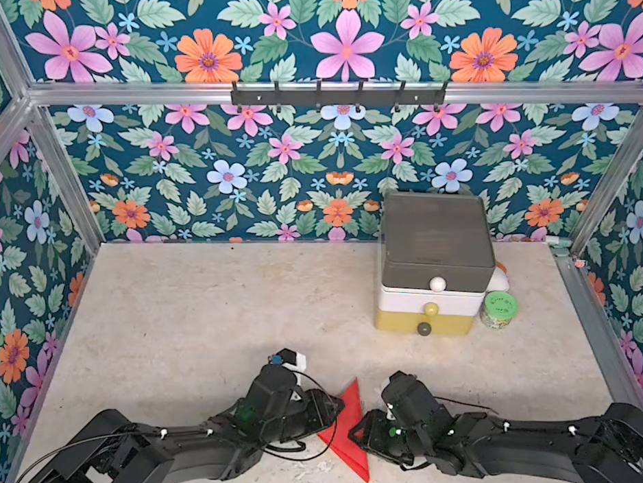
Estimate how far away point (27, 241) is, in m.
1.003
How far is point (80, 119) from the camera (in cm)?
100.4
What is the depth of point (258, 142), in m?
1.053
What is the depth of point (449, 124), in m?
1.024
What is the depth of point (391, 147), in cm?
106.5
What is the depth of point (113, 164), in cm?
108.8
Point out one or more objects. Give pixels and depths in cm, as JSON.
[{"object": "white orange object behind cabinet", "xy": [500, 280], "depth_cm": 110.4}, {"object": "small three-drawer cabinet", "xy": [437, 258], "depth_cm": 91.8}, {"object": "black hook rail", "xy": [360, 95], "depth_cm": 93.4}, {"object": "green lidded jar", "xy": [499, 309], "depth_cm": 104.5}]
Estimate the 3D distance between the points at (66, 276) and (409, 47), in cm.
87.5
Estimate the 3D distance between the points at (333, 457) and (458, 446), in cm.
29.9
